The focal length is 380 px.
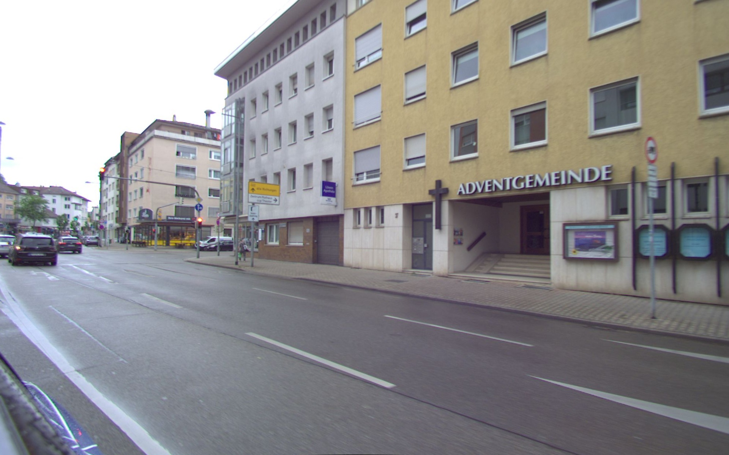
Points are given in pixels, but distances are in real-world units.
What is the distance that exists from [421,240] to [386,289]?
4.90m

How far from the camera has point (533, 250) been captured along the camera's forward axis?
17.0m

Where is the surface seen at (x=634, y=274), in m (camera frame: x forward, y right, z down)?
(10.36, 7.54, 1.28)

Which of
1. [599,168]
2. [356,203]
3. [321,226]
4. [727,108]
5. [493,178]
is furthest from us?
[321,226]

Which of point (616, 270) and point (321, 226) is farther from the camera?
point (321, 226)

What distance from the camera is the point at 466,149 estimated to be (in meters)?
16.4

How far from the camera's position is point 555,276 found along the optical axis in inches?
539

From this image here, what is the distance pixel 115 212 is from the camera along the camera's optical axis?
73.3 m

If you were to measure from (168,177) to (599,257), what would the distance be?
178 feet

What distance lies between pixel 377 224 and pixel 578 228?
8.93 meters

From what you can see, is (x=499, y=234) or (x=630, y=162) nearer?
(x=630, y=162)

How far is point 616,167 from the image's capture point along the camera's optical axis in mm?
10725

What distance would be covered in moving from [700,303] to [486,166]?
7.08 meters

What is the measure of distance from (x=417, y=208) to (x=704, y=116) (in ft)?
33.2

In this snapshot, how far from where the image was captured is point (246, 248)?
25.3m

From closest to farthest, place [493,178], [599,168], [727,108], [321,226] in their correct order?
[727,108] → [599,168] → [493,178] → [321,226]

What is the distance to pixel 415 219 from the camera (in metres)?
17.3

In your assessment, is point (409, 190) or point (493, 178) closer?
point (493, 178)

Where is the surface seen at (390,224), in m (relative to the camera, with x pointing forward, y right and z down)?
(17.49, 1.44, -0.08)

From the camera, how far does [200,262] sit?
26177 mm

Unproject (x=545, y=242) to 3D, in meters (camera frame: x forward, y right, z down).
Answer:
(20.35, 10.01, 0.86)

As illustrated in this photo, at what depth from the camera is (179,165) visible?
5386 cm

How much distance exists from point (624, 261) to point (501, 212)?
7.81 m
